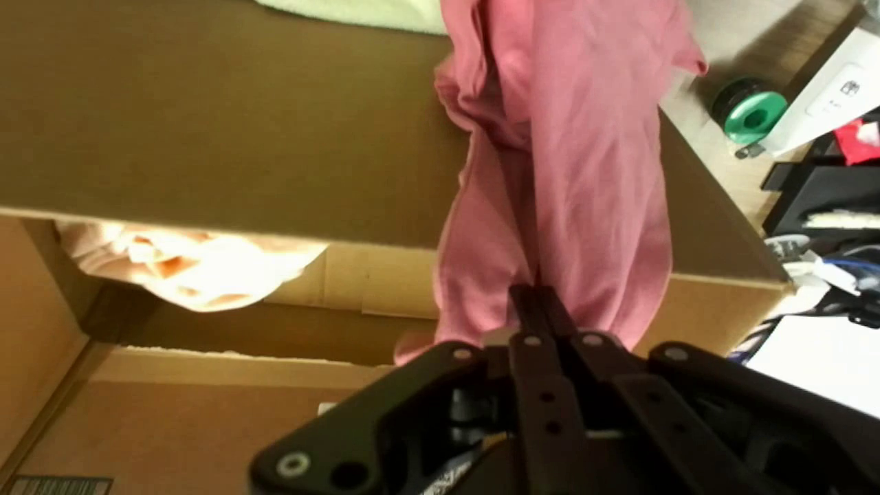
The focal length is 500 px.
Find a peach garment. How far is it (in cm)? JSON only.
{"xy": [212, 272], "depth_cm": 47.0}
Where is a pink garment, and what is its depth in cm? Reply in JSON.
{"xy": [551, 83], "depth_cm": 16.2}
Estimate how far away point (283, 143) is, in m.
0.228
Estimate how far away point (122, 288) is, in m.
0.565
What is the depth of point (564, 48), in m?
0.161
